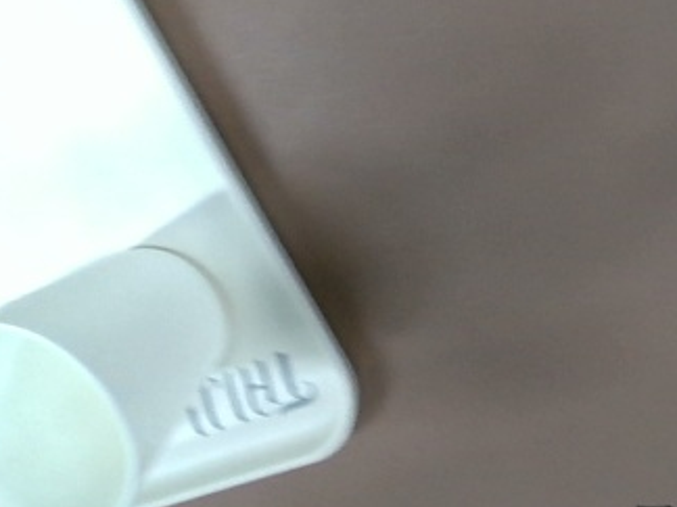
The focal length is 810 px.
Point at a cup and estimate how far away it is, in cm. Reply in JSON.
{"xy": [53, 393], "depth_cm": 28.0}
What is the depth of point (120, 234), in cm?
30.2
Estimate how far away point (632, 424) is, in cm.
28.5
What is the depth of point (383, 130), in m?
0.27
